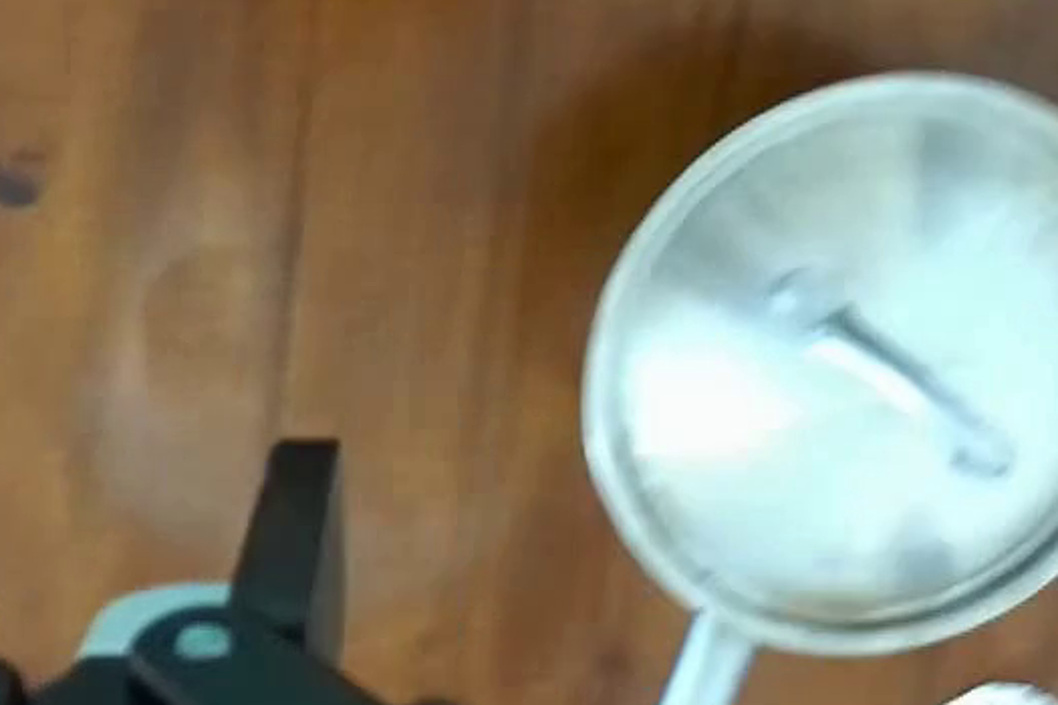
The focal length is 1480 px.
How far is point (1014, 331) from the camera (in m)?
0.48
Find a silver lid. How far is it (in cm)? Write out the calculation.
Location: (883, 329)
Endpoints: (743, 630), (1020, 91)
Size in the image = √((1020 - 743)² + (630 - 91)²) = 606 px
Physical size ≈ 19.3 cm
Depth = focal length × physical size / size in the image = 1480 × 19.3 / 606 = 47.1 cm
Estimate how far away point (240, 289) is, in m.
0.52
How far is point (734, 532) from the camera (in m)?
0.49
